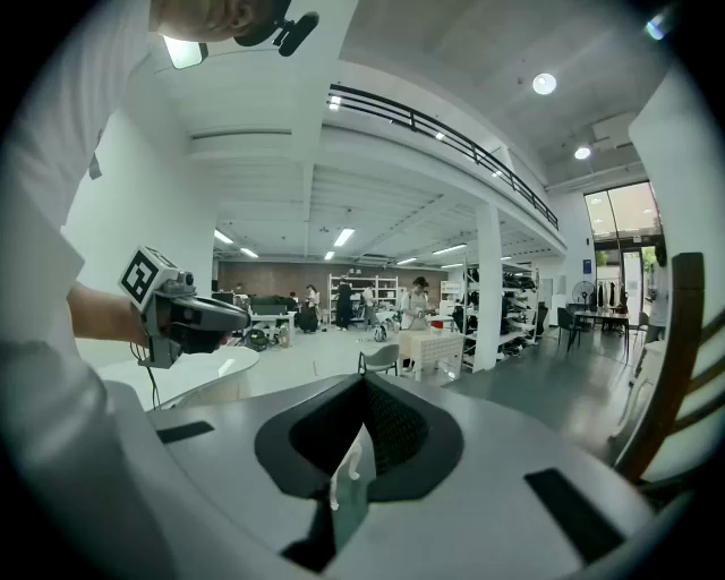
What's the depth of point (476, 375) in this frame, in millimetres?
about 1898 mm
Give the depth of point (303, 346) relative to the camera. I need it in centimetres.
about 373.0 cm
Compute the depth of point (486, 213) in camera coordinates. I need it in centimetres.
about 203.6 cm
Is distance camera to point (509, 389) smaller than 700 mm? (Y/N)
N
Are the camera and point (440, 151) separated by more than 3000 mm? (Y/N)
N
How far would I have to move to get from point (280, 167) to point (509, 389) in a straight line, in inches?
about 149.8 in
